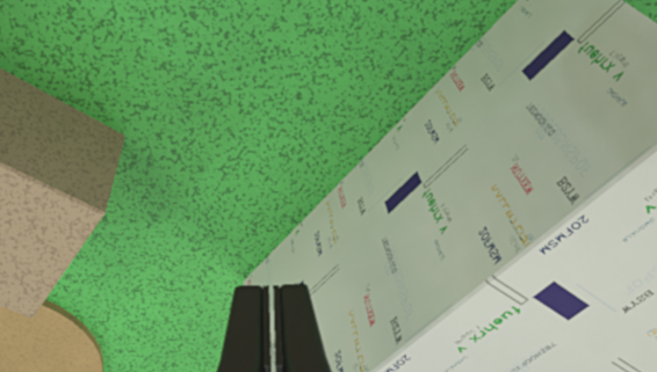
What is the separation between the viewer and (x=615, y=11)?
0.180 metres

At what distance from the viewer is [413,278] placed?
0.188 meters

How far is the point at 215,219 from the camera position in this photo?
25.7 centimetres

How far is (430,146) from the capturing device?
216 millimetres

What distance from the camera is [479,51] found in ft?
0.729

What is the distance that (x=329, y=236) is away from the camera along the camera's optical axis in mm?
238

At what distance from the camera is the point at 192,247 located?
26.4cm

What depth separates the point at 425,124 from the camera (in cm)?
22.6

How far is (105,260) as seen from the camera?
26.2 cm

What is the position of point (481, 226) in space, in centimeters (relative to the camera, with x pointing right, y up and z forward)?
(4.2, -1.1, 17.7)
